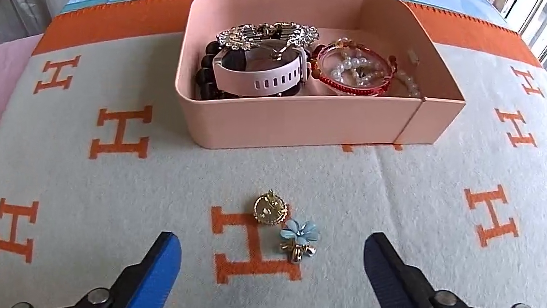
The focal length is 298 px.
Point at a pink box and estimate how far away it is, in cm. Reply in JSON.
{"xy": [309, 123], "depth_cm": 17.0}
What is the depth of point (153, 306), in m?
0.081
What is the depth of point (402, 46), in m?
0.217
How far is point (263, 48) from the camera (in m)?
0.179
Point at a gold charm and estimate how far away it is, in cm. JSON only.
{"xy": [269, 208], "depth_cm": 16.5}
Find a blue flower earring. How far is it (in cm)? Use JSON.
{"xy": [298, 237], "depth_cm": 15.1}
